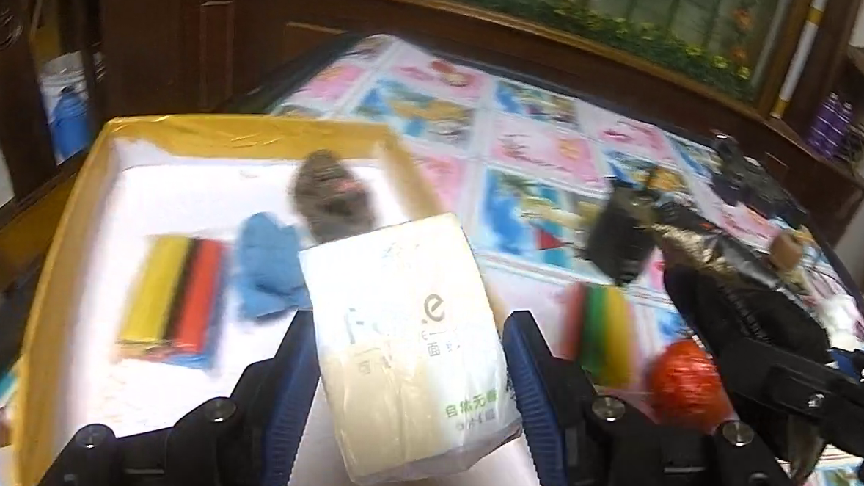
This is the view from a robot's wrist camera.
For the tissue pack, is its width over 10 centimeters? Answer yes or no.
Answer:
No.
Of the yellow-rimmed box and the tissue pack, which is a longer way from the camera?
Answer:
yellow-rimmed box
